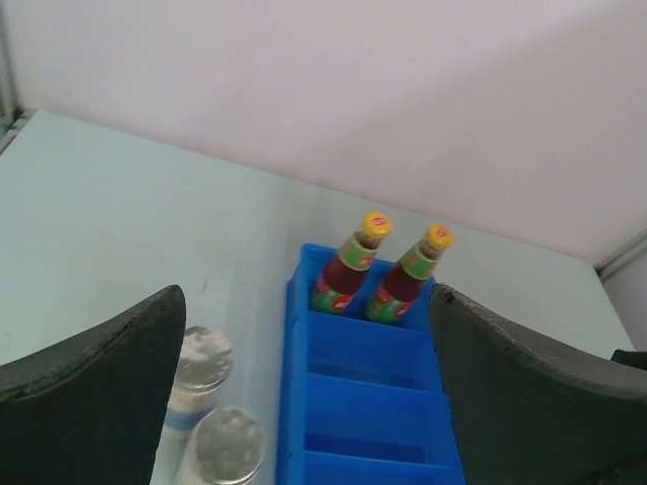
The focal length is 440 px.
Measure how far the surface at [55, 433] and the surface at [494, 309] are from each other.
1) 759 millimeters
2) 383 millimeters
1
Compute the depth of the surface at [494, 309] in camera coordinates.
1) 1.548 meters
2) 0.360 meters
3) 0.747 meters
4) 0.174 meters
3
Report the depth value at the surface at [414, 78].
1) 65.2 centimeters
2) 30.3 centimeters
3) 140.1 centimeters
1
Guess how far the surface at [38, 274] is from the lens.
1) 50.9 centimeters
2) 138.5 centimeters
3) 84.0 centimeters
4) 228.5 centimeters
1
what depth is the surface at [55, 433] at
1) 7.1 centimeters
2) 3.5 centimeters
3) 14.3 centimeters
1
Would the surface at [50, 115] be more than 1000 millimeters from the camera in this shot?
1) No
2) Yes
1
